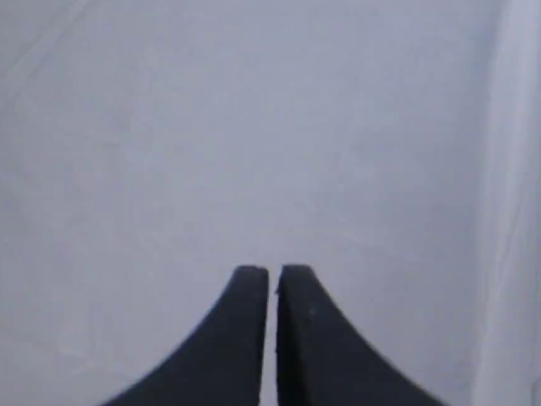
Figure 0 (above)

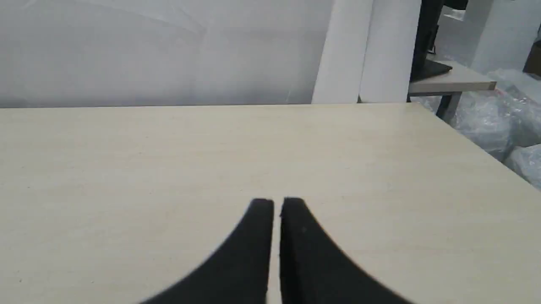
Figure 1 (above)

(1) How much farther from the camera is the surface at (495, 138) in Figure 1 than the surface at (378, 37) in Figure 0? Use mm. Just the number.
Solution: 721
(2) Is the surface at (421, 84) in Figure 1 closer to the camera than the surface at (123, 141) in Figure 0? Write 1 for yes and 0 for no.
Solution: 0
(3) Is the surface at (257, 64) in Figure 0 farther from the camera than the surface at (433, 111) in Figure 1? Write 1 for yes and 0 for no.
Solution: 0
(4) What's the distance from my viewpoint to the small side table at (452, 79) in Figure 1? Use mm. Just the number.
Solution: 1052
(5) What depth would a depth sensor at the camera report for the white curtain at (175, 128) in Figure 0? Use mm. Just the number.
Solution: 641
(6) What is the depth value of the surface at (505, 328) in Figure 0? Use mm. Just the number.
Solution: 674
